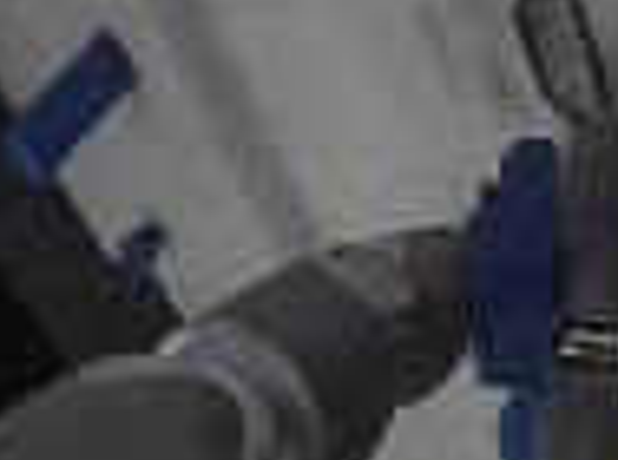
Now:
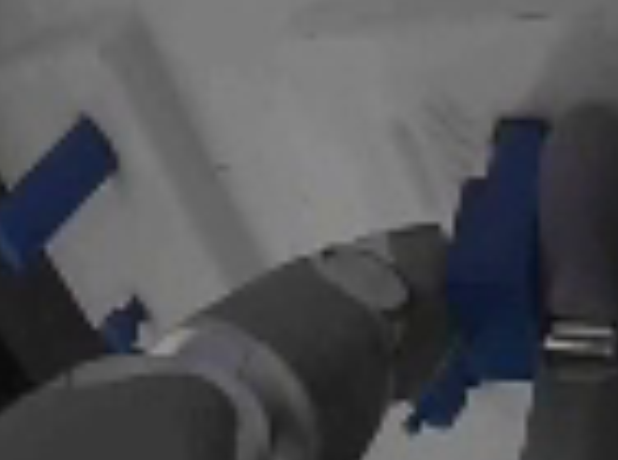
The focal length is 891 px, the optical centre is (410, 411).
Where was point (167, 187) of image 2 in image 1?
[187, 97]
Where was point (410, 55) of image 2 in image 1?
out of view
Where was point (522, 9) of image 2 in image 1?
out of view
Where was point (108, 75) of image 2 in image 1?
out of view
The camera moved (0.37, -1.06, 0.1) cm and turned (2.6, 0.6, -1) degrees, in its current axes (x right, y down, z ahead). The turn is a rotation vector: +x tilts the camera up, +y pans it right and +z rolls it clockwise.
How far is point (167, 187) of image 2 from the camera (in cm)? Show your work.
In image 1: (187, 97)
Lens distortion: too large to triangulate
Depth by eye ≈ 22.6 cm
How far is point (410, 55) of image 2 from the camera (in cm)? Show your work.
In image 1: out of view, so can't triangulate
Depth by eye ≈ 14.0 cm
